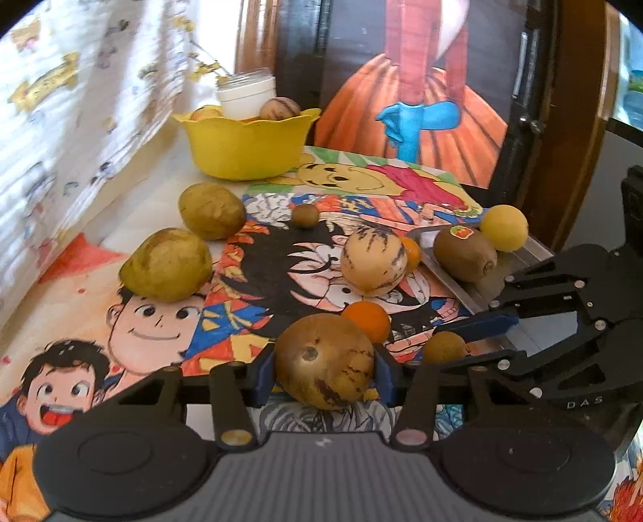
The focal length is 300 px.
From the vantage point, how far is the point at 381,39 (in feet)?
1.865

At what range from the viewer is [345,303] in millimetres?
222

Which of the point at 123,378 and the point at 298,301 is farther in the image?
the point at 298,301

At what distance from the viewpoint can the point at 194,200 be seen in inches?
9.53

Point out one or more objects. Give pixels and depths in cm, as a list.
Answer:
- big brown speckled fruit [324, 360]: 12.7 cm

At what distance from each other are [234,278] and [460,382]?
7.33 inches

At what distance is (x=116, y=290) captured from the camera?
0.197m

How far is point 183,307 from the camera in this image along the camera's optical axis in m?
0.197

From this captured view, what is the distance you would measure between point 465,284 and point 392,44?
69.2 cm

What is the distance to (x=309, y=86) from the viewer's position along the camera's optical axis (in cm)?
64.3

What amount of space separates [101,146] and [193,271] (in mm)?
167

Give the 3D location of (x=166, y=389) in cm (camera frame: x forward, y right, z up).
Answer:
(7.8, -4.9, -3.4)

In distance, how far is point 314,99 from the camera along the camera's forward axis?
2.191ft

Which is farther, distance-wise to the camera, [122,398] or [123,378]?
[123,378]

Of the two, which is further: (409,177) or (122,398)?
(409,177)

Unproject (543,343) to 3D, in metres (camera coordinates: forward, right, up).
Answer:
(0.199, 0.188, -0.056)

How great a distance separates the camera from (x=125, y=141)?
22.9 cm

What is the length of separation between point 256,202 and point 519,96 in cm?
91.3
